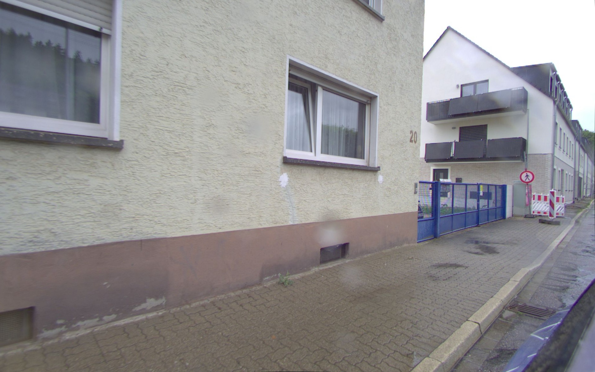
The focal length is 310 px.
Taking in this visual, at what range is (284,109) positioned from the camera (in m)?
4.94

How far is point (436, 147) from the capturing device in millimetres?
21606

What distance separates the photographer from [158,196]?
311 cm

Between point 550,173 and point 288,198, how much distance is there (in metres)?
20.6

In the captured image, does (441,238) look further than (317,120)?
Yes

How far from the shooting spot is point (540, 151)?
1860cm

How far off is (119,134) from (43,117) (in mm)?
588

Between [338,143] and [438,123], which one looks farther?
[438,123]

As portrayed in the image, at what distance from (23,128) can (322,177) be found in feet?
11.8

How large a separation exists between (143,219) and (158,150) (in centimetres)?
68

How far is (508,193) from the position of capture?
1401cm

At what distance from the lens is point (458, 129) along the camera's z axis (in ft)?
72.1

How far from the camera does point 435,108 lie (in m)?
21.9

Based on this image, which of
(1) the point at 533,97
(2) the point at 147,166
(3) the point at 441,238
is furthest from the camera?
(1) the point at 533,97

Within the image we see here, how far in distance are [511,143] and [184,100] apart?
20818 millimetres

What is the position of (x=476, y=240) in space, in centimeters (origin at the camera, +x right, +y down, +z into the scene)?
(490, 149, 825)

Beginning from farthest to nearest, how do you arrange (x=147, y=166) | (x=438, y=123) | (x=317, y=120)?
(x=438, y=123) → (x=317, y=120) → (x=147, y=166)

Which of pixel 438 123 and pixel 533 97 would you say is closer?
pixel 533 97

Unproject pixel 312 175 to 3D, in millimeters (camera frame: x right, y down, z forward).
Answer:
(289, -100, 4743)

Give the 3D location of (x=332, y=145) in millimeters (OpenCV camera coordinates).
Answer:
(733, -679, 5836)

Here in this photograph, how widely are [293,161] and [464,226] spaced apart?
8092 millimetres

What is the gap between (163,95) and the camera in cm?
314

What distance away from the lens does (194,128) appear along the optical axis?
3398 millimetres
